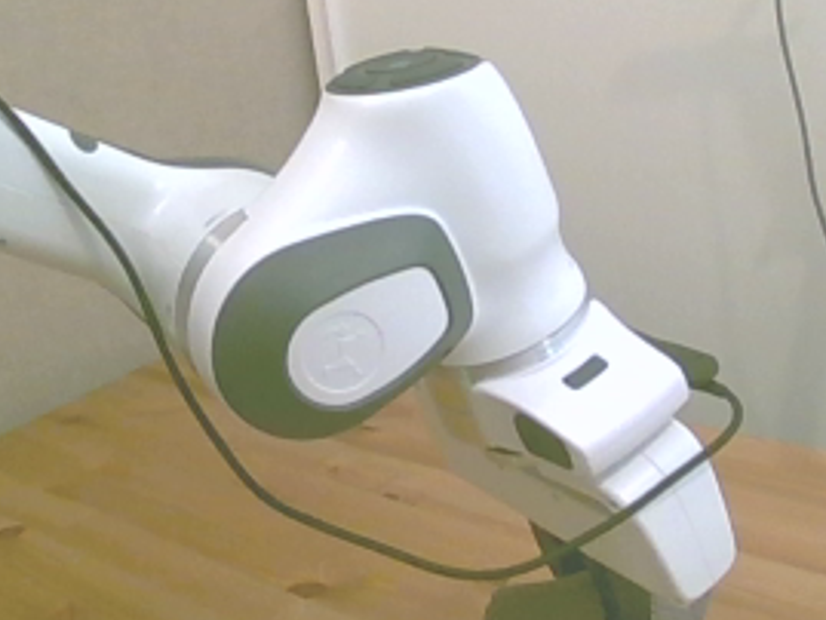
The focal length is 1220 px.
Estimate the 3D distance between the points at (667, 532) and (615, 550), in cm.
5.4
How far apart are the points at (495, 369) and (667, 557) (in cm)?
10.5
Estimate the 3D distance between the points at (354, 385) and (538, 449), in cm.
9.8
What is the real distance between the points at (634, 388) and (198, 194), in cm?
21.4
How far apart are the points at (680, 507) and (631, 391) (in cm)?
5.3
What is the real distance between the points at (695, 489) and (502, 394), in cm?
9.0
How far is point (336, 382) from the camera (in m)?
0.477
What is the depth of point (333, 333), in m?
0.472
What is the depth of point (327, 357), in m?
0.473
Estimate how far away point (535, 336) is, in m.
0.527
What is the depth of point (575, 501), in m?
0.564
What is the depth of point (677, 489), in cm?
51.0
